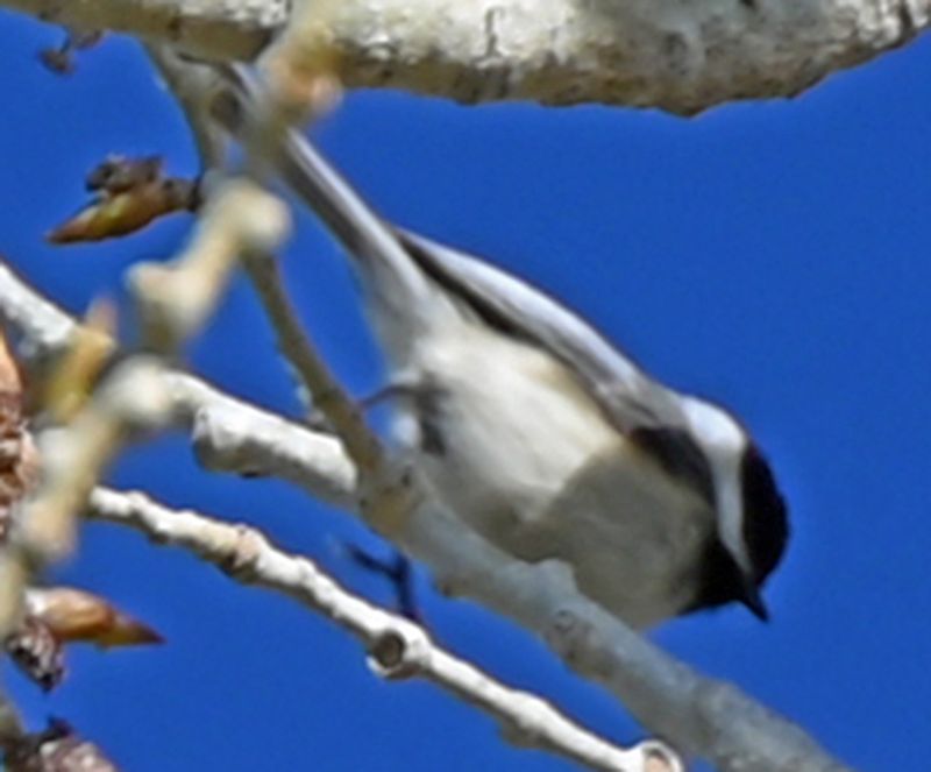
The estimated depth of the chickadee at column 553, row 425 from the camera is 63.7 cm.
